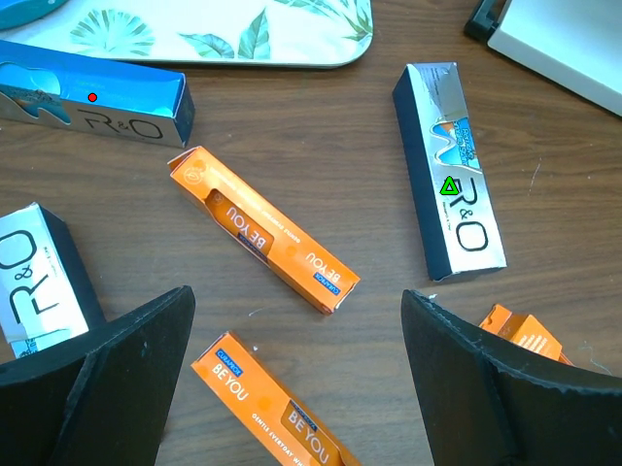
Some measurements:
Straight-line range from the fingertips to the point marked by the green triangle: 20.3cm.
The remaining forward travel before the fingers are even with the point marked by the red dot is 18.1cm.
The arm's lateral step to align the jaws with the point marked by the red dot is 15.6cm left.
